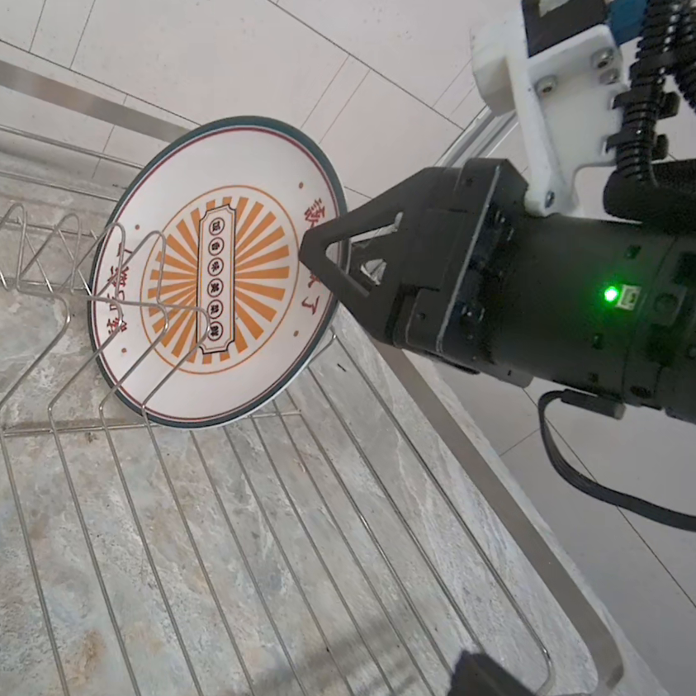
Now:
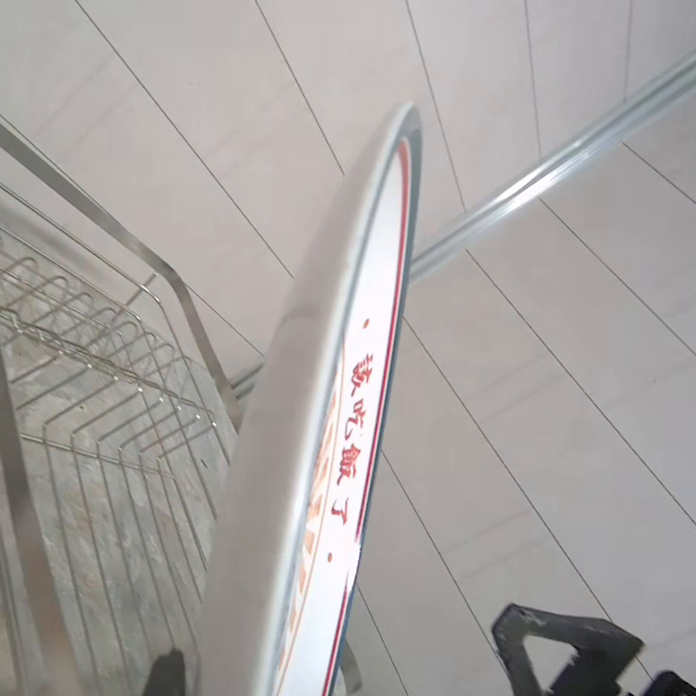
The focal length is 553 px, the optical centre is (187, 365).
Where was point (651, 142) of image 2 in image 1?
out of view
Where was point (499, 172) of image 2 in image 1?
out of view
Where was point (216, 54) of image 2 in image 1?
out of view
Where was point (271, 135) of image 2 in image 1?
out of view
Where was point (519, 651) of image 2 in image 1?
moved
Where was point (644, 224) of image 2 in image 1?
out of view
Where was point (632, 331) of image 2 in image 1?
out of view
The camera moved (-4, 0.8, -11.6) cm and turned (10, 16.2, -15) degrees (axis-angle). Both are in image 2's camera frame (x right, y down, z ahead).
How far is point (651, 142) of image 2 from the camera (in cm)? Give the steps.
In image 1: out of view, so can't triangulate
Estimated depth ≈ 79.2 cm
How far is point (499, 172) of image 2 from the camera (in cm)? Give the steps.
In image 1: out of view, so can't triangulate
Estimated depth ≈ 83.2 cm
